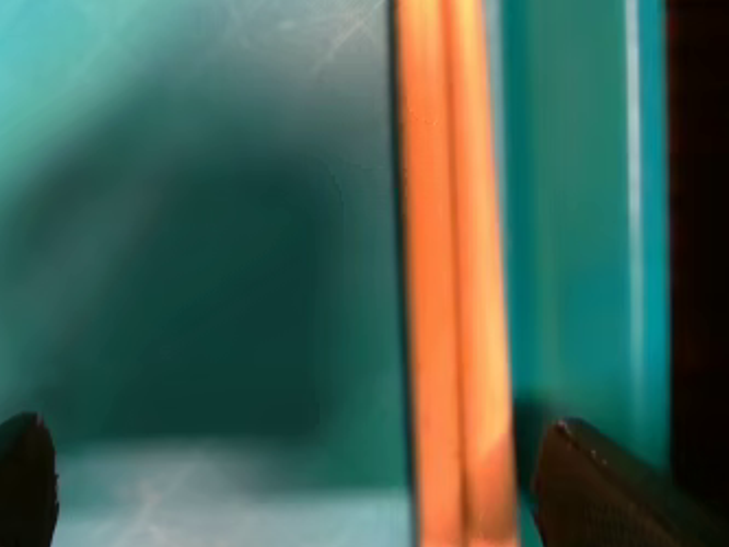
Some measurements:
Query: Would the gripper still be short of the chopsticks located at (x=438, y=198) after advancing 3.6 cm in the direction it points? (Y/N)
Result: N
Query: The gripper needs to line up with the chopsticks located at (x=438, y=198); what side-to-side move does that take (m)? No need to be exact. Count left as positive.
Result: -0.02
